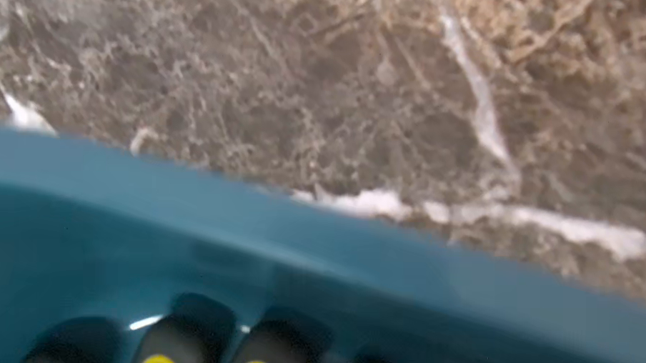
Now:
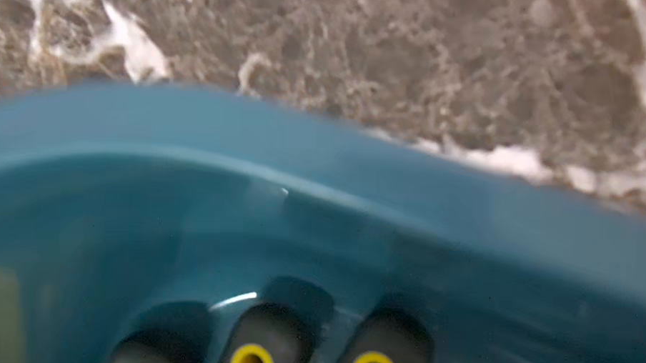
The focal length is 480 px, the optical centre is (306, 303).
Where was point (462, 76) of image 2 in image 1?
[325, 132]
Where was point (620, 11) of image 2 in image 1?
[451, 68]
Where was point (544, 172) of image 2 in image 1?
[404, 209]
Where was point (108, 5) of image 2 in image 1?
[9, 96]
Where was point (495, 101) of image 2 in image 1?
[356, 152]
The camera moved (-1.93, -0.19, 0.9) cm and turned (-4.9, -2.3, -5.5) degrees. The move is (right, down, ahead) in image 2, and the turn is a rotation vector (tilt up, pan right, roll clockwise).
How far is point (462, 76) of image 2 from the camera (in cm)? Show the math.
In image 1: (325, 132)
Lens distortion: small, but non-square pixels can throw off triangulation
Depth ≈ 9.8 cm
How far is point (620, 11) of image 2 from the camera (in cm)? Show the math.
In image 1: (451, 68)
Lens distortion: small, but non-square pixels can throw off triangulation
Depth ≈ 9.3 cm
